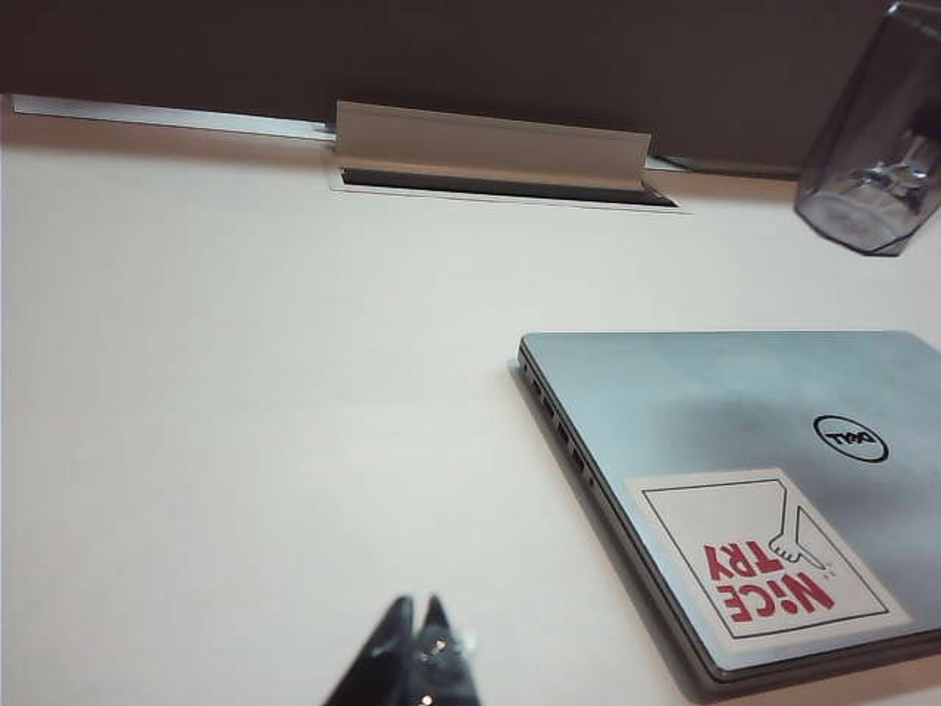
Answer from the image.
Input: How much space is there between your fingertips and the laptop at pixel <759, 466>? Answer in inches.
Output: 11.4
